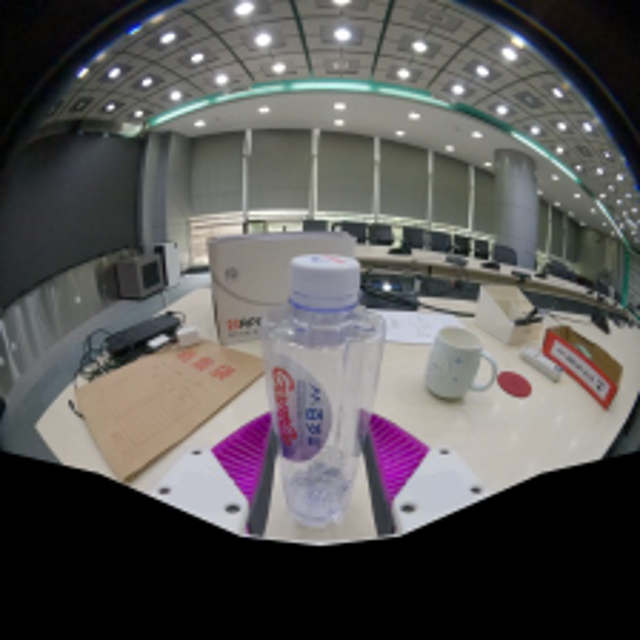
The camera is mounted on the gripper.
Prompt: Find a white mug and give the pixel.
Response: <458, 364>

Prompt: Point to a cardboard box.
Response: <252, 287>

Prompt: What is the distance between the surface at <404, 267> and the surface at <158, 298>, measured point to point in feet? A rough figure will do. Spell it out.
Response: Eleven feet

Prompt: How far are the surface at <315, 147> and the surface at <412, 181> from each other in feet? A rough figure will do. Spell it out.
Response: Eight feet

